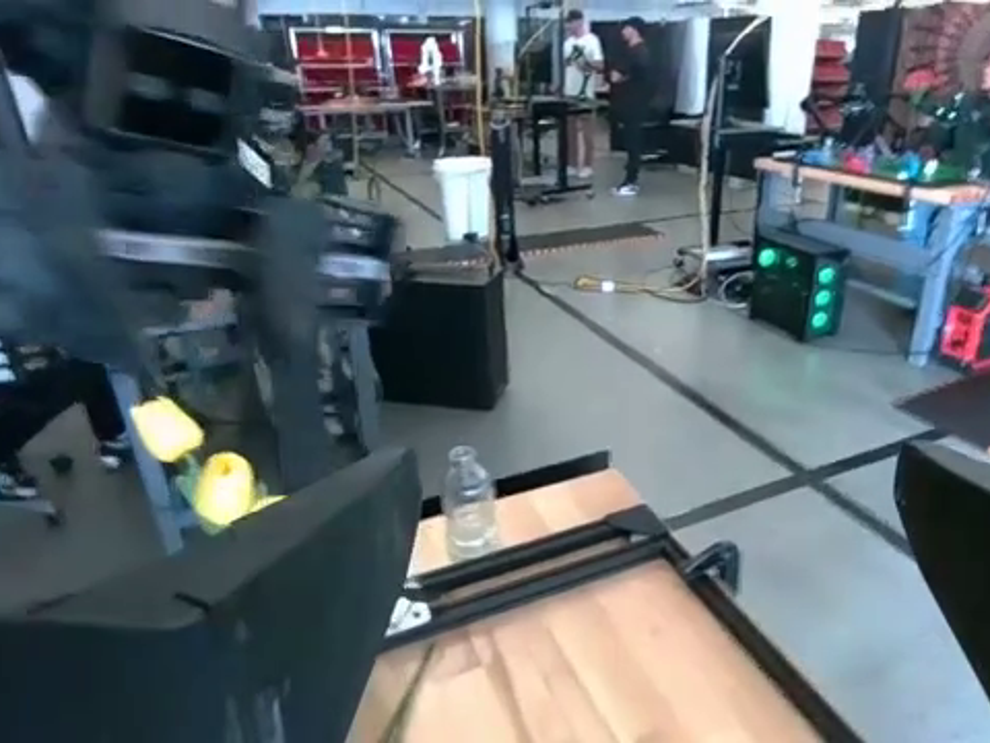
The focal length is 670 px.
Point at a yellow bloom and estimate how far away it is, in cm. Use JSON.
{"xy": [227, 488], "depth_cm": 39.5}
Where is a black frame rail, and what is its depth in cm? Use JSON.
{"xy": [621, 543], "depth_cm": 80.3}
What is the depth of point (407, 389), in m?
2.968
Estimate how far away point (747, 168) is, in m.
4.310
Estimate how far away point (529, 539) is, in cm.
82.3
